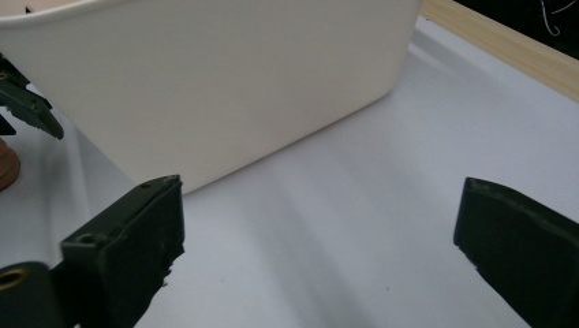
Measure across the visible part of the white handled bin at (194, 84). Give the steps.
Real size ≈ 22.9 cm
Edge pixels: (45, 95), (380, 95)
Apparent size = 380 - 45 = 335 px
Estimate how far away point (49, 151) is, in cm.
27.2
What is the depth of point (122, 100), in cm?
14.6
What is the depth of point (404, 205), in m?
0.214
